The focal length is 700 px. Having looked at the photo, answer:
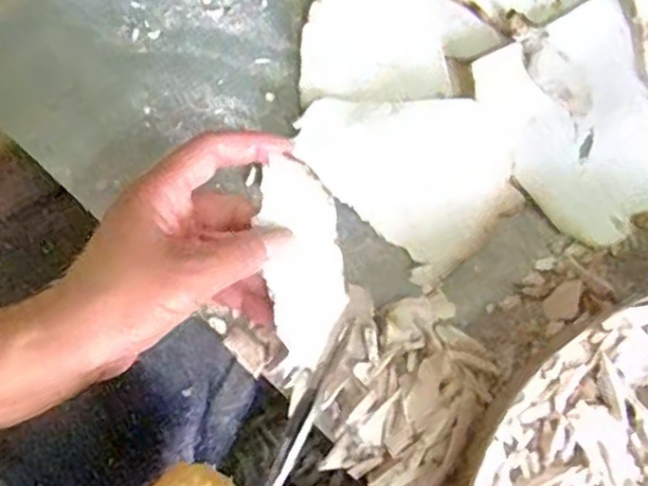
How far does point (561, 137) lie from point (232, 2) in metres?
0.226

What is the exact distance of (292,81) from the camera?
43.6 cm

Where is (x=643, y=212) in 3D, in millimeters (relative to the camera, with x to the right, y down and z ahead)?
(183, -17, 404)

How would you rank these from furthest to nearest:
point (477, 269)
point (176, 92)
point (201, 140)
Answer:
point (176, 92) → point (477, 269) → point (201, 140)

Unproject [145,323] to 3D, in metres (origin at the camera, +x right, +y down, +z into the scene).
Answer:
(-0.075, 0.034, 0.294)

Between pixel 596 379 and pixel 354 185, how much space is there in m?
0.168

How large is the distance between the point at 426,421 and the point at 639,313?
12.9 cm

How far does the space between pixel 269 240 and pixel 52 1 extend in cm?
25.2

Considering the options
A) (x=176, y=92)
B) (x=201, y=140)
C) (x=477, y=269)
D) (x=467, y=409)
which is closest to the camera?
(x=201, y=140)

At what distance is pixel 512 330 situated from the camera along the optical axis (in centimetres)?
38.9

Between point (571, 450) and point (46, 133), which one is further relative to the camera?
point (46, 133)

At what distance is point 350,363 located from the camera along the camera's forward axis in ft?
1.220

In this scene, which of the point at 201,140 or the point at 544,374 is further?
the point at 544,374

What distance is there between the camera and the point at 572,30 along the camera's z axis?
16.66 inches

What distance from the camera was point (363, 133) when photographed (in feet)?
1.374

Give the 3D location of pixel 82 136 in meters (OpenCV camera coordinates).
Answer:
(-0.148, -0.065, 0.427)

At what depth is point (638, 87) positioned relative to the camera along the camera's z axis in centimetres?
41.5

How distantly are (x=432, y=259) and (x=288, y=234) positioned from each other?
0.099 m

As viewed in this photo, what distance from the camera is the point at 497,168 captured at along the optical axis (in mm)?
403

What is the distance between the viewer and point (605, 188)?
1.333 feet

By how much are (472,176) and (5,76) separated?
0.302 metres

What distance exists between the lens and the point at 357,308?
38.6 cm
